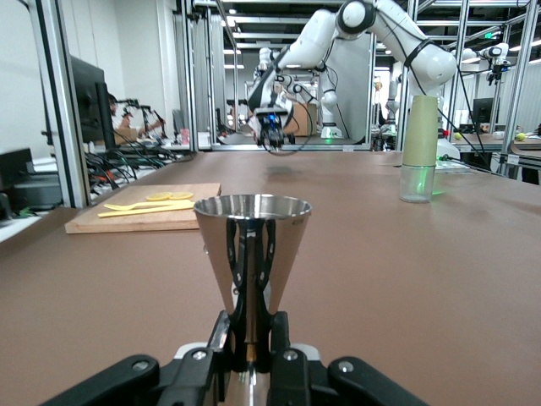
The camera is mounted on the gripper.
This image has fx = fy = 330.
Tell me the distance from the viewpoint to the cup at <253, 241>.
=> Roughly 111 mm
How far does the camera sit from pixel <274, 386>?
=> Roughly 95 mm
How much distance separates the camera from pixel <21, 299>?
=> Roughly 351 mm
Estimate the camera's range to pixel <414, 52>.
=> Roughly 1048 mm
In the actual world, pixel <18, 330> is how far from the cup at <253, 241>?
=> Roughly 312 mm
